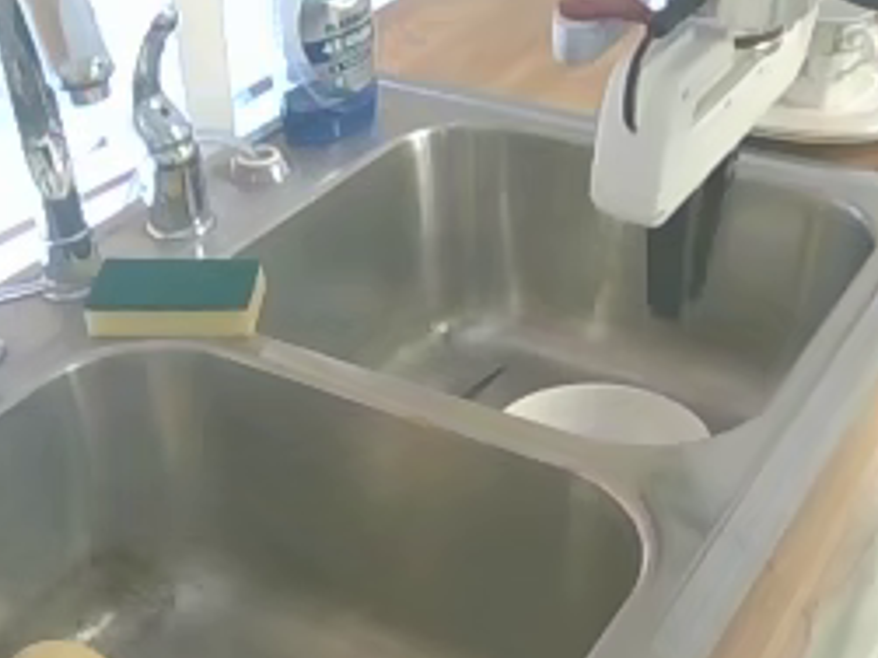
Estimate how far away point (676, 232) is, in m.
0.711
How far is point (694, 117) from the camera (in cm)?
64.2
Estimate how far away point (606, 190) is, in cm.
63.9
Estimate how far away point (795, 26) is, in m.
0.735
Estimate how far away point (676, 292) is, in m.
0.739
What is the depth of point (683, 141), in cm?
63.5
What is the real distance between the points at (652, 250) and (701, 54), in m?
0.134
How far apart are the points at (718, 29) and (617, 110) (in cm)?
6.7
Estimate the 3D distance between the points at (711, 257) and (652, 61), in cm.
18.6
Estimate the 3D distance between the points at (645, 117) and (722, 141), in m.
0.088
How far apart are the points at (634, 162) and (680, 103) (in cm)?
3.3
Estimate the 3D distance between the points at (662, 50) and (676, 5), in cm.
2.2
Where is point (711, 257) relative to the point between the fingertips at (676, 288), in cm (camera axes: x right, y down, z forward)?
1.9, -1.7, -0.3
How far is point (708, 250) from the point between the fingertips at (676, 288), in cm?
2.7
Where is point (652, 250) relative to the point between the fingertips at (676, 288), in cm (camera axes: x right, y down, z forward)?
-2.0, -1.8, -4.0
